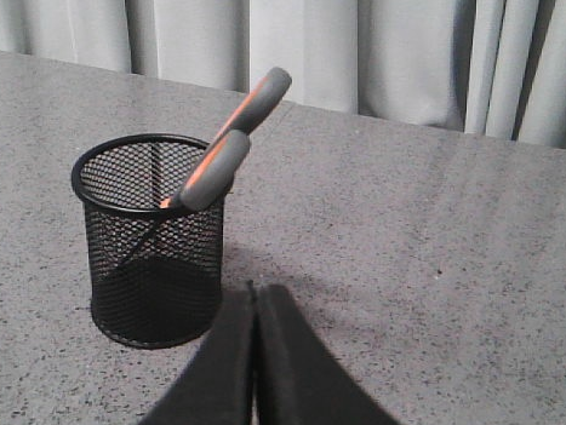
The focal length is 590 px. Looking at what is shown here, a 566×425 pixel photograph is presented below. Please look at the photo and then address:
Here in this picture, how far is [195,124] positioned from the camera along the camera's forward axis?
60.8 centimetres

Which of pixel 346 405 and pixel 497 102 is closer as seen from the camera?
pixel 346 405

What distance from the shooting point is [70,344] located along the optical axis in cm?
34.6

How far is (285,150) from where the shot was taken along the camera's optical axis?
570 millimetres

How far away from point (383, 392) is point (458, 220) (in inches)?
7.78

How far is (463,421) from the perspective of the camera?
32.2 centimetres

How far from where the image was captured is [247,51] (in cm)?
69.5

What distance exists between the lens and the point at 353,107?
0.679m

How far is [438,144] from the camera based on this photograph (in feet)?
1.977

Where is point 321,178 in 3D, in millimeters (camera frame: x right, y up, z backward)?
(35, 30, -530)

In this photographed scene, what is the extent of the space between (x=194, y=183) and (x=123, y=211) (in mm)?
40

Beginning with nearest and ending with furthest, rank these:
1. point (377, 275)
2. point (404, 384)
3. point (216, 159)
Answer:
point (216, 159) → point (404, 384) → point (377, 275)

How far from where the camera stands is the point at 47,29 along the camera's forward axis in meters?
0.740

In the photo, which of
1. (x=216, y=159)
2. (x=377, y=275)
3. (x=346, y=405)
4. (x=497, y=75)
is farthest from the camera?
(x=497, y=75)

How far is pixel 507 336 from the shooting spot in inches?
14.92

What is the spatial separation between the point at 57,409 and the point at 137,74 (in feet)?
1.616

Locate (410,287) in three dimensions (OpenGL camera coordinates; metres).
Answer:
(0.086, -0.050, -0.411)

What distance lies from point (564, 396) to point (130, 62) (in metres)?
0.595

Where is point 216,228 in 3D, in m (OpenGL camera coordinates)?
(-0.037, -0.009, -0.332)

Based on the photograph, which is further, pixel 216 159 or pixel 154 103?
pixel 154 103

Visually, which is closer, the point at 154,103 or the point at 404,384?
the point at 404,384

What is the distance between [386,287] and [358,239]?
57mm

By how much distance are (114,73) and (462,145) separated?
1.368 ft
